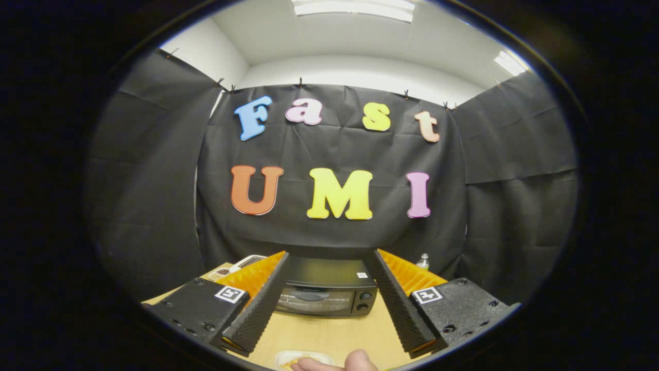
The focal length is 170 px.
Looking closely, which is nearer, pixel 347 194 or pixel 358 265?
pixel 358 265

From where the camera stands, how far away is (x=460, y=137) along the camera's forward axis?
1.01 metres

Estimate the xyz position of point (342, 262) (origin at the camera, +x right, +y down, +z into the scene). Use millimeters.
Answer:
(31, 309, 597)

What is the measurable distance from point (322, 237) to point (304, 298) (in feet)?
1.59

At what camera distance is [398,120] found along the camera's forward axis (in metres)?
1.08

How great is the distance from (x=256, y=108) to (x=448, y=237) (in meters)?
1.70

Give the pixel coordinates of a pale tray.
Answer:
[285, 356]

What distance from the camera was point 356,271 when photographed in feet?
1.69

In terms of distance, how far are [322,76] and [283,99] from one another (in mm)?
481

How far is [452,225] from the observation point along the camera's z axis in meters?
0.89

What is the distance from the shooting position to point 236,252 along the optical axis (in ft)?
2.65

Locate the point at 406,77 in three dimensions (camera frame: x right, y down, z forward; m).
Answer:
(0.760, -1.376, 1.219)

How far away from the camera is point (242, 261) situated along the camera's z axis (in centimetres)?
56.9

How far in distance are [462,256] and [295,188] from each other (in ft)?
4.01

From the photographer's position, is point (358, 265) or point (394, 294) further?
point (358, 265)

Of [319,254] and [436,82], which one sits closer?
[319,254]

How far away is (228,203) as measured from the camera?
0.86 m

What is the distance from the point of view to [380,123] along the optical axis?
105.3cm
